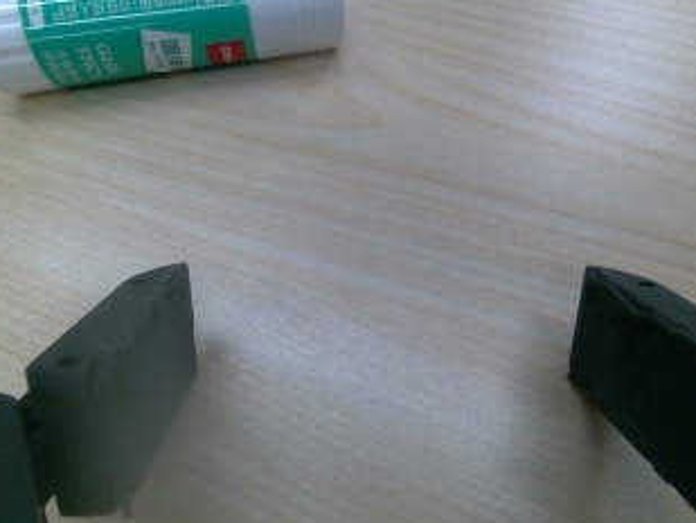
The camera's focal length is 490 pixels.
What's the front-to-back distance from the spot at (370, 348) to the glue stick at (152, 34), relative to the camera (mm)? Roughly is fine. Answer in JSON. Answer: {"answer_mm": 22}
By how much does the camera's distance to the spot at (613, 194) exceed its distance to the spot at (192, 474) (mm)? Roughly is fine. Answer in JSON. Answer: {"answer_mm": 32}
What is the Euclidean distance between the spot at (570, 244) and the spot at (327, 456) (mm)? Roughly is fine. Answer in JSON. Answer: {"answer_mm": 75}
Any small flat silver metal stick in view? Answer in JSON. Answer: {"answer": false}
